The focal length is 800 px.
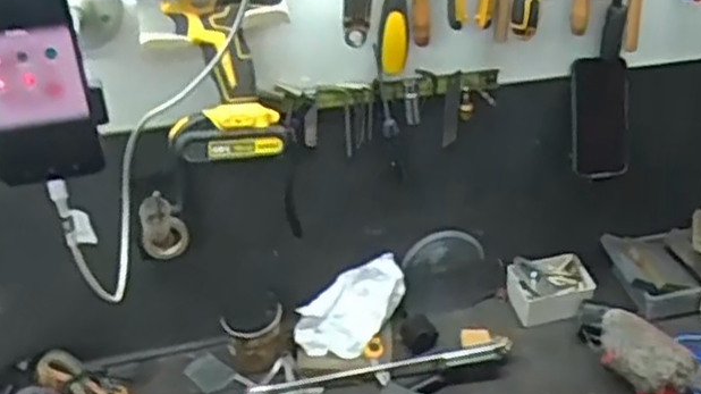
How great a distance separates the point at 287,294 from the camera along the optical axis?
41.18 inches

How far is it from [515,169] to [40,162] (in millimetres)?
586

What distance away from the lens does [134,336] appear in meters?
1.049

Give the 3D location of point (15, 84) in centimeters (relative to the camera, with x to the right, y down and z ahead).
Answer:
(-24.1, -8.2, 61.0)

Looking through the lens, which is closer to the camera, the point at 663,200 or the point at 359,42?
the point at 359,42

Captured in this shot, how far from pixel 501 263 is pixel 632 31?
372mm

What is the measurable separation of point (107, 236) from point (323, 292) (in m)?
0.312

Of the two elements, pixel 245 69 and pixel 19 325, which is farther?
pixel 19 325

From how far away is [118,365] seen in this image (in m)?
1.065

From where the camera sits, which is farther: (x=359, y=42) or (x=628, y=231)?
(x=628, y=231)

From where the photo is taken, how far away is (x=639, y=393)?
0.915 metres

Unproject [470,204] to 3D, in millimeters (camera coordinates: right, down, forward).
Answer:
(156, 10, 1034)

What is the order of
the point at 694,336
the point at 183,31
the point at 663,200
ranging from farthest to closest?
1. the point at 663,200
2. the point at 694,336
3. the point at 183,31

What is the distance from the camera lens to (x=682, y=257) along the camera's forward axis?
3.405 ft

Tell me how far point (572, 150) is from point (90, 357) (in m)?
0.665

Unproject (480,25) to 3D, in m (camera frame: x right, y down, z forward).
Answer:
(0.143, -0.189, 0.868)

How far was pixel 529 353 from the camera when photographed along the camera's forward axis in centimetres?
104.8

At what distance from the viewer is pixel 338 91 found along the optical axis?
2.940ft

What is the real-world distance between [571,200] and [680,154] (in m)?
0.160

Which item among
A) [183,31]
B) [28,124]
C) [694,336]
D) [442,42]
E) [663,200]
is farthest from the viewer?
[663,200]

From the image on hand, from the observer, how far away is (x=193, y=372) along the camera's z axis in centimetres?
105.4

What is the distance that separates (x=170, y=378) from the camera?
104.7 cm

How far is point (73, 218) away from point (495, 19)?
1.543 feet
